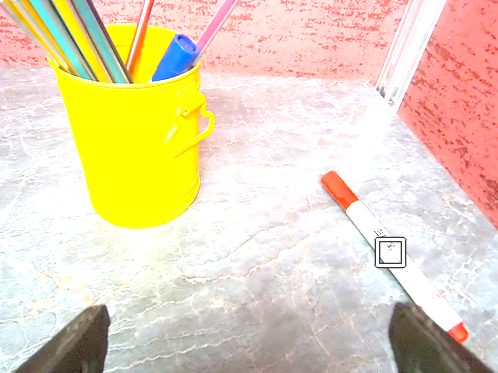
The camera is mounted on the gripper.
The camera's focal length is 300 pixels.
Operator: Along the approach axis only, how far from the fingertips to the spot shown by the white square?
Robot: About 0.108 metres
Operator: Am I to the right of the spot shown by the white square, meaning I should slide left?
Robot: Nope
